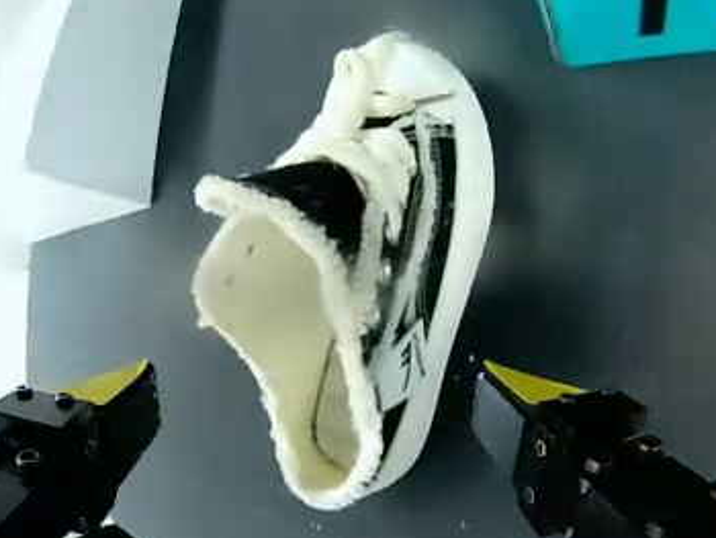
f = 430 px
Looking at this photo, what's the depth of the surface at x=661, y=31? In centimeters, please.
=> approximately 15.7cm
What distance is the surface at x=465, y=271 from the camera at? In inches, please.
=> approximately 8.6in
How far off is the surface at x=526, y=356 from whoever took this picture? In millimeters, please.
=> approximately 212mm
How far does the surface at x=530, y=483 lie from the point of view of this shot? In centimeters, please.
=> approximately 8.2cm
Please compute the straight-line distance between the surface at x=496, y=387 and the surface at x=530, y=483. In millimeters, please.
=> approximately 28mm
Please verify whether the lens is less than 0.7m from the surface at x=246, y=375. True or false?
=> true
